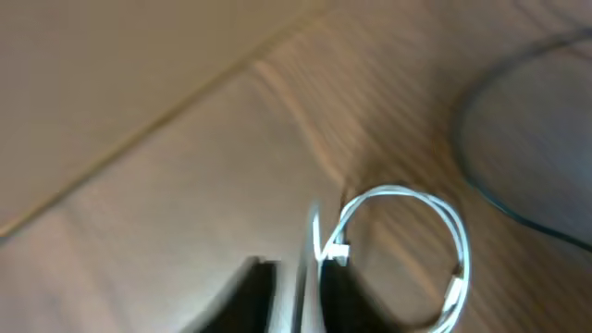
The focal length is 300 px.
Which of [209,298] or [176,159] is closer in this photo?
[209,298]

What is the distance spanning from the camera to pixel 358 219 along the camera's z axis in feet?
0.707

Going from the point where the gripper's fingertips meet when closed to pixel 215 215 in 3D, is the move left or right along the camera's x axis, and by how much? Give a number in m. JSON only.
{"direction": "left", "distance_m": 0.062}

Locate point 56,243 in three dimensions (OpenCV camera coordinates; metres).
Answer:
(-0.194, 0.062, 0.239)

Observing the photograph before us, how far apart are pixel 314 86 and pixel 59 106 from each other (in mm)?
221

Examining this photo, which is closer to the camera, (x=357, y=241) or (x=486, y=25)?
(x=357, y=241)

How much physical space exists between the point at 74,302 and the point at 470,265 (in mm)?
291

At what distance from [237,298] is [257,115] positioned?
18.8cm

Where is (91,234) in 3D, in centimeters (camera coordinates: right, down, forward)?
(-16.5, 5.4, 23.7)

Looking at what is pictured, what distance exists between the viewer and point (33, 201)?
24.5 cm

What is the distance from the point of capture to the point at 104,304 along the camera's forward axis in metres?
0.224

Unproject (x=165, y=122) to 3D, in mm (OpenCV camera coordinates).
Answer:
(-110, -37, 248)

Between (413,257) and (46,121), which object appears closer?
(413,257)

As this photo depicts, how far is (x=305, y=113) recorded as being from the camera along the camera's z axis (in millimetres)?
236

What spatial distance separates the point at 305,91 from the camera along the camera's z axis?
0.240 meters

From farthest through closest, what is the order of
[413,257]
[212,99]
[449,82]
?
[212,99] > [449,82] > [413,257]

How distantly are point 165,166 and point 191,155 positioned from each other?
0.024 meters

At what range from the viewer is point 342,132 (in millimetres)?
229

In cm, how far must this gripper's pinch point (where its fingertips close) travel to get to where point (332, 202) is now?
12.8

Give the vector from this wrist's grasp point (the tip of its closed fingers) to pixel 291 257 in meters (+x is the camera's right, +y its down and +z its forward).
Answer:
(-0.004, 0.031, 0.120)

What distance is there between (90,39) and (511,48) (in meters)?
0.355

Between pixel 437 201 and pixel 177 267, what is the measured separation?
196mm

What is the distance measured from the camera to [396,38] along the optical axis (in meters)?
0.240

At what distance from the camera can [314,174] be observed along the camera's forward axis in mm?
226

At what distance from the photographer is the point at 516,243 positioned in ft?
0.657

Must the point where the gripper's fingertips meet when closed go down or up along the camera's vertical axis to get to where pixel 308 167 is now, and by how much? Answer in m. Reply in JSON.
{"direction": "up", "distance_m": 0.033}

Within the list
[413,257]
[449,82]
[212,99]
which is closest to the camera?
[413,257]
